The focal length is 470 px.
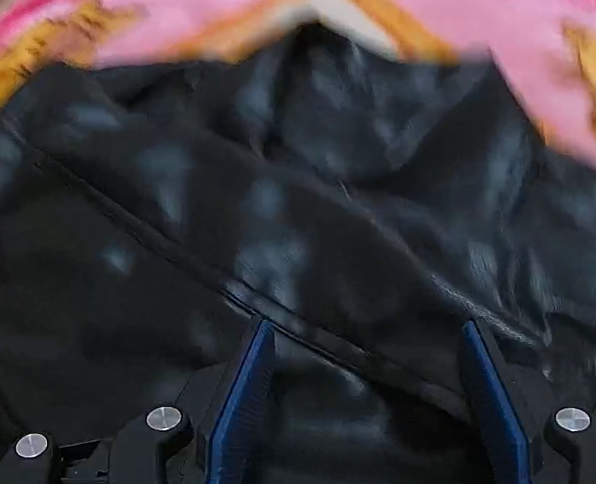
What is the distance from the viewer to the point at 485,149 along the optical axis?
0.631 ft

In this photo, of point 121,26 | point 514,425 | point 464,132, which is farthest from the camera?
point 121,26

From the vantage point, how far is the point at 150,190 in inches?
7.55

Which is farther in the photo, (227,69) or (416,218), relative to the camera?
(227,69)

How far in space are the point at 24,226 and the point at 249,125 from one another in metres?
0.126

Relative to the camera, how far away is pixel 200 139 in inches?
8.18

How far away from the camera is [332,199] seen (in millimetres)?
167

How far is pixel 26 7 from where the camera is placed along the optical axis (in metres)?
0.495

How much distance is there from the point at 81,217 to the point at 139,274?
0.163ft

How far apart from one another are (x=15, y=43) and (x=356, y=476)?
1.795ft

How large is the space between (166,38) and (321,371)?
333 mm

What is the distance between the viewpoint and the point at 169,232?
18.2 centimetres

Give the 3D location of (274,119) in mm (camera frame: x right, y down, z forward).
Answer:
(-13, -63, 235)

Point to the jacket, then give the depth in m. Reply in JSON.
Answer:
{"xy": [295, 209], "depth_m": 0.169}

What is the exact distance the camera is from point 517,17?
0.315 metres

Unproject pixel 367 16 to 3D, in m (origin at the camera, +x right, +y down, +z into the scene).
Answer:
(0.051, -0.180, 0.336)

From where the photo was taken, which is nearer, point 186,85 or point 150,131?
point 150,131

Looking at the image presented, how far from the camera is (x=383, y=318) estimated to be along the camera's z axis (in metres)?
0.141
